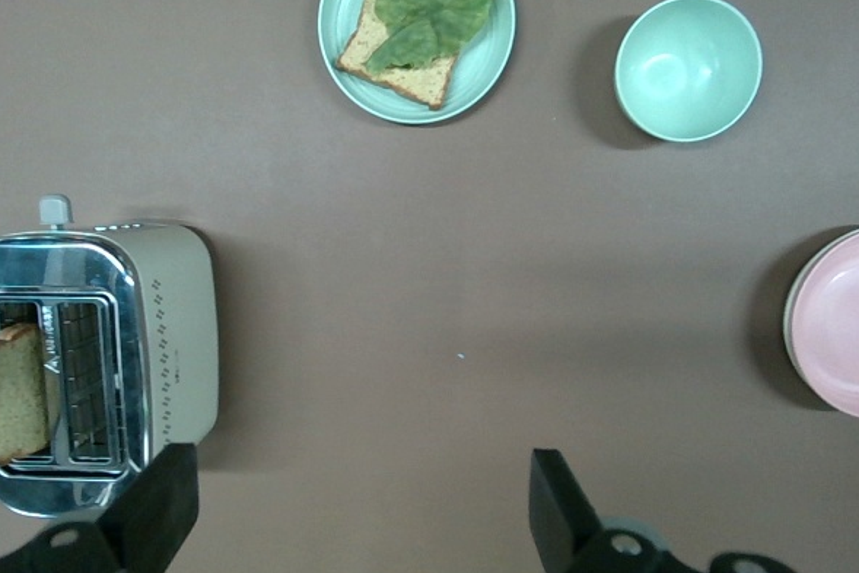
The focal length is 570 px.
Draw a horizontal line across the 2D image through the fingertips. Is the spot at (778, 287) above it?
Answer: Yes
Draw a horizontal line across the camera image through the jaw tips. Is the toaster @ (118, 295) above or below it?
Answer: Above
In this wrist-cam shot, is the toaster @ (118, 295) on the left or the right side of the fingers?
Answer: Left
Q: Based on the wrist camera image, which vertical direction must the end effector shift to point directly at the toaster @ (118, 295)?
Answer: Up
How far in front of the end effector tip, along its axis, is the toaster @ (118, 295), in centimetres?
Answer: Approx. 29.3 centimeters
